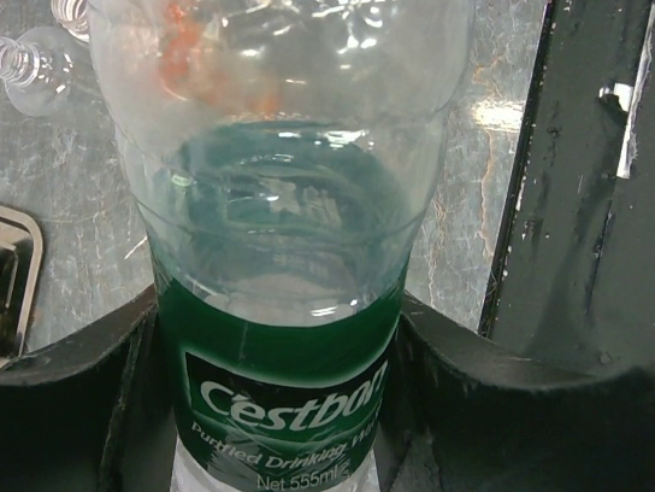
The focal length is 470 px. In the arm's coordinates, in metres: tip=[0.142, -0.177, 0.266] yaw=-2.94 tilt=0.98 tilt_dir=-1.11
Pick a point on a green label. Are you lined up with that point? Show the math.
Green label: at (278, 403)
Where the gripper would land, going straight down: (390, 248)
Error right in the image ≈ 0.025 m (measured parallel to the ground, though from here the point appears left of the landing spot)
Error up in the image ≈ -0.019 m
Image right, in the arm's axes = (cos(yaw), sin(yaw)) = (cos(-2.94), sin(-2.94)) = (-0.980, -0.200)
Image up, in the arm's axes = (-sin(yaw), cos(yaw)) = (0.200, -0.980)
Move = error right · image right + error up · image up = 0.025 · (-0.980, -0.200) + (-0.019) · (0.200, -0.980) = (-0.028, 0.014) m
Target = tip + move = (0.142, -0.177) + (-0.028, 0.014) = (0.114, -0.163) m
Length of the move = √((-0.028)² + 0.014²) = 0.031 m
Lined up (within 0.02 m)? 0.031 ≥ 0.02, so no
